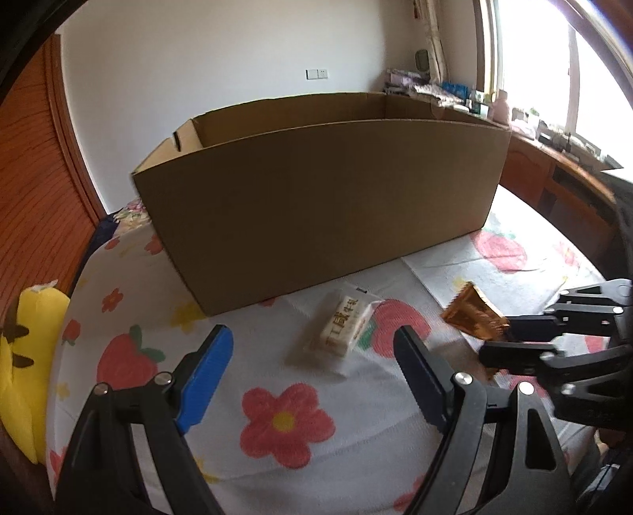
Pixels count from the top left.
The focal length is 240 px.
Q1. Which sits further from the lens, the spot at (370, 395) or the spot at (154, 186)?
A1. the spot at (370, 395)

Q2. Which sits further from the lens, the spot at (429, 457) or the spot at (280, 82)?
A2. the spot at (280, 82)

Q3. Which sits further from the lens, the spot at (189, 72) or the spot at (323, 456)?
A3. the spot at (189, 72)

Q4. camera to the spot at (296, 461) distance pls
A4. 9.8 cm

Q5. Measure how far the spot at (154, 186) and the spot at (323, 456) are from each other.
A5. 16.4 cm

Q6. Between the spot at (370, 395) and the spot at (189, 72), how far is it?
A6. 192.0 cm

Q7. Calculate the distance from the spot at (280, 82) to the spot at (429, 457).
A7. 197.3 cm

